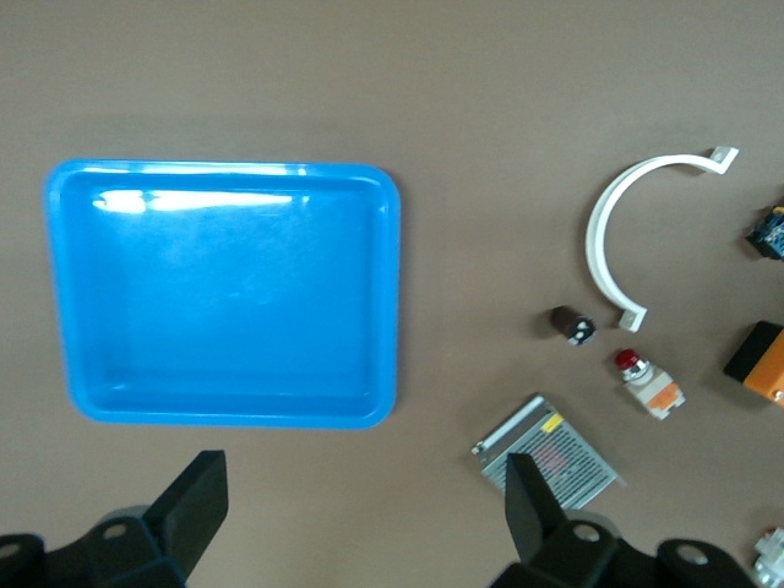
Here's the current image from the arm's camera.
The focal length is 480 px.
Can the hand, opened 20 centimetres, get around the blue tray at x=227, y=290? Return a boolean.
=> false
